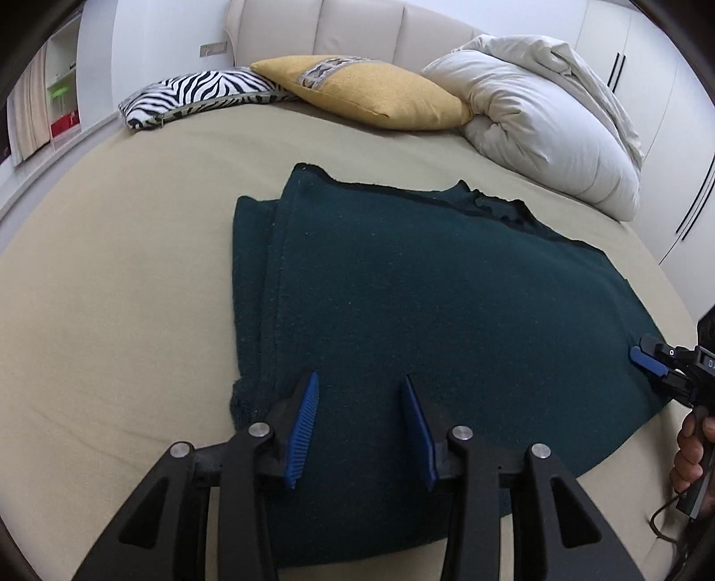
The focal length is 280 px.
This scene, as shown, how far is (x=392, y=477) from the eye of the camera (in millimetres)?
97

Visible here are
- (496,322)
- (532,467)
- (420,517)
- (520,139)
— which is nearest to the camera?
(532,467)

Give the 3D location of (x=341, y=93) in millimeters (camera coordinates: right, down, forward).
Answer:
(-24, -337, 338)

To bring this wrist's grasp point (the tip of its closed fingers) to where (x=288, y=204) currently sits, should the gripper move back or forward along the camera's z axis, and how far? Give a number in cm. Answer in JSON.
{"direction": "forward", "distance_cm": 4.6}

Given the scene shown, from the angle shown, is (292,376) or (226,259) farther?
(226,259)

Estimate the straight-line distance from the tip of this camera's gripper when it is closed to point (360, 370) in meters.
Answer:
0.011

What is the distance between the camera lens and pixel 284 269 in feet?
0.475

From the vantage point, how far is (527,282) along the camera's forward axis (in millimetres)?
181

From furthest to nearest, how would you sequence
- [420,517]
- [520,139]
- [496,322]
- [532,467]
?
[520,139]
[496,322]
[420,517]
[532,467]

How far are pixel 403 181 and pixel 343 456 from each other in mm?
252

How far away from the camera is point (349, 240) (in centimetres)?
16.4

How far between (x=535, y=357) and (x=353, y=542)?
0.142 metres

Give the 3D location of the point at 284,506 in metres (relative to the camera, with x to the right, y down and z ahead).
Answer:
(-0.028, 0.077, 0.083)

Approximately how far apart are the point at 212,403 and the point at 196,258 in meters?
0.092

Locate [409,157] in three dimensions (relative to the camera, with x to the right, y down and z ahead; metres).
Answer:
(0.067, -0.190, 0.310)

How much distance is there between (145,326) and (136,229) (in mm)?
98

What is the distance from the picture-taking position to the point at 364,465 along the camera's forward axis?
9.8 cm

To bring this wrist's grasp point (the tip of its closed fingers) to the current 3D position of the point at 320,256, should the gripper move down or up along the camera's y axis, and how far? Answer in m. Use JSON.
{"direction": "up", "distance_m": 0.063}

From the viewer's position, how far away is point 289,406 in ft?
0.296

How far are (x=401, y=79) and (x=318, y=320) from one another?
1.559 ft

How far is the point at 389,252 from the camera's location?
166mm

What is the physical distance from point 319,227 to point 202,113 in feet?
1.470

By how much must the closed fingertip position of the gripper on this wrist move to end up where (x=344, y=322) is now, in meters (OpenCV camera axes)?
(-0.006, -0.027, 0.003)

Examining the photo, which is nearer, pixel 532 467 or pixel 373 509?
pixel 532 467

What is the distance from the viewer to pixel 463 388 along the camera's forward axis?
125 mm

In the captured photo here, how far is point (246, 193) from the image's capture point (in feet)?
0.646
